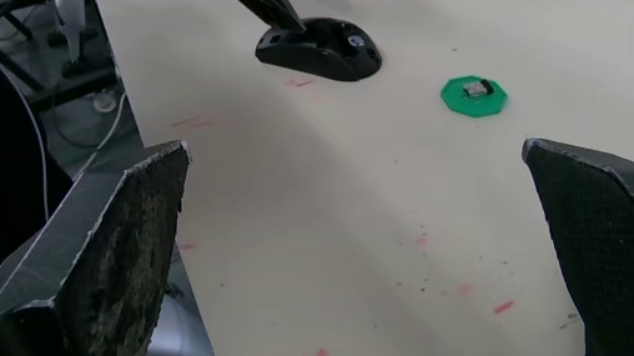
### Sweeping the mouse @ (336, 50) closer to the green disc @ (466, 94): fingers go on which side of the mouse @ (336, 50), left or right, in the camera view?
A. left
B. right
A

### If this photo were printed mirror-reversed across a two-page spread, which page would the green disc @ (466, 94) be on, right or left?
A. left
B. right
A

